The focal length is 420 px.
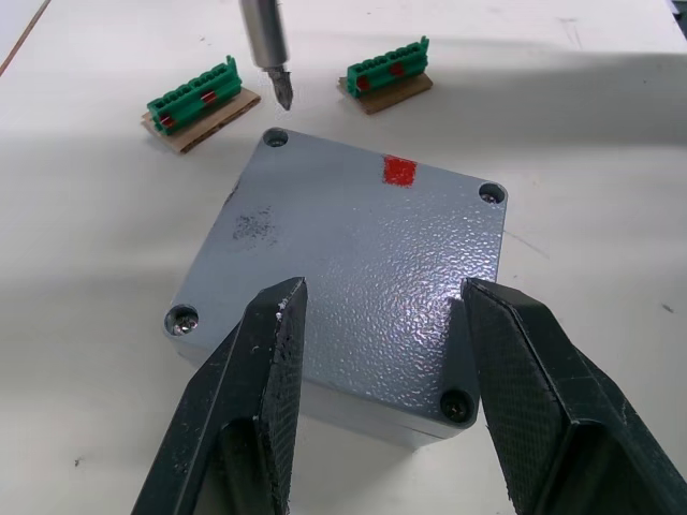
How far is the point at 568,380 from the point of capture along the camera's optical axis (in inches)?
2.36

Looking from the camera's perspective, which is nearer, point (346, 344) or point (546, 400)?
point (546, 400)

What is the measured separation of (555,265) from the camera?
17.7 cm

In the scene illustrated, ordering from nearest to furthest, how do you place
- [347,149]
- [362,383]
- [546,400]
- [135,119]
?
[546,400] → [362,383] → [347,149] → [135,119]

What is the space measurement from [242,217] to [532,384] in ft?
0.27

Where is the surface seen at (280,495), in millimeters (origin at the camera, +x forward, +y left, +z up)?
(65, 10, -37)

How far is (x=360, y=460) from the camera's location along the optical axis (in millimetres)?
135

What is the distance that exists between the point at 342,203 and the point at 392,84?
5.17 inches

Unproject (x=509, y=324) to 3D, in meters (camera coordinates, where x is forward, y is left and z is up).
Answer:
(0.072, -0.028, -0.012)

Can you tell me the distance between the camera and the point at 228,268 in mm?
106

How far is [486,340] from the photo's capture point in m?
0.08

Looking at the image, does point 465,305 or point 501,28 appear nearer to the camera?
point 465,305

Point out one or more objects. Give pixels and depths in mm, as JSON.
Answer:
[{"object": "lid", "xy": [354, 269], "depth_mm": 108}]

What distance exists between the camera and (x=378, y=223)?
0.379 feet

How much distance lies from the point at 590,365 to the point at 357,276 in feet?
0.18

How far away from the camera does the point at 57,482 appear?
0.13 metres

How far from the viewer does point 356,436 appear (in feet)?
0.45
